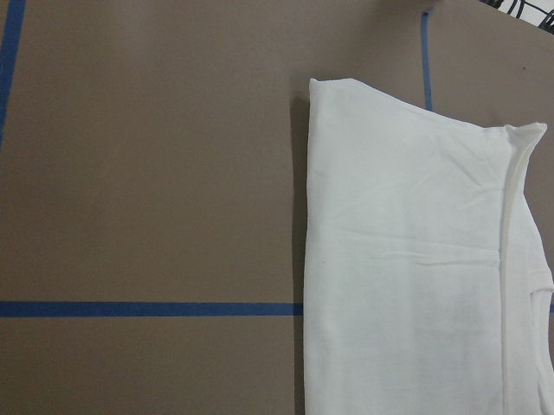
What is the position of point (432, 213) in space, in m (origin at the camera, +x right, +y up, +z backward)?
(0.162, -0.004, -0.421)

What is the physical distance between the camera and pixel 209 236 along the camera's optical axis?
317 mm

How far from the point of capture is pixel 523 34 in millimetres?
567

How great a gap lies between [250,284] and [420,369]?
18.5cm

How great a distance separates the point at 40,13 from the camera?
0.296 metres

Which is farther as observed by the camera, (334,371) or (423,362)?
(423,362)

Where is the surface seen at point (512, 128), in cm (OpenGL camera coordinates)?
(29.0, 10.1, -49.5)

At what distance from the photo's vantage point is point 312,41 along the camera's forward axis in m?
0.401

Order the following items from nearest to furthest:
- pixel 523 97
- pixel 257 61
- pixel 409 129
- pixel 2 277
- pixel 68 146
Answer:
pixel 2 277 → pixel 68 146 → pixel 257 61 → pixel 409 129 → pixel 523 97

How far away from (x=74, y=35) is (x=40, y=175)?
0.368 feet

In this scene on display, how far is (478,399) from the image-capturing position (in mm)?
397

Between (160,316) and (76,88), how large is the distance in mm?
178

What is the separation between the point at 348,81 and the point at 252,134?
11.7 centimetres

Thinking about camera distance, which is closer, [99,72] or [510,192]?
[99,72]

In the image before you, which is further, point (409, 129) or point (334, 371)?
point (409, 129)

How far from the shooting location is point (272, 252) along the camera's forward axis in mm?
338

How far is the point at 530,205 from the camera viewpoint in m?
0.498

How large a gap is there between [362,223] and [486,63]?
30.9 centimetres

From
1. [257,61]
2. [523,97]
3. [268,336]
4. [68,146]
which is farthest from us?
[523,97]

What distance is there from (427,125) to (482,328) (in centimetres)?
22.3

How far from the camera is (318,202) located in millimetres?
363

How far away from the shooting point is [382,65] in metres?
0.437

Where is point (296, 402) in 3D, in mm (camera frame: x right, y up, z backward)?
(15, -153, -320)
